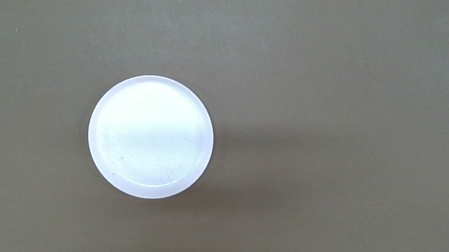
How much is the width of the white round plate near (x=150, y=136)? Approx. 0.186 m.
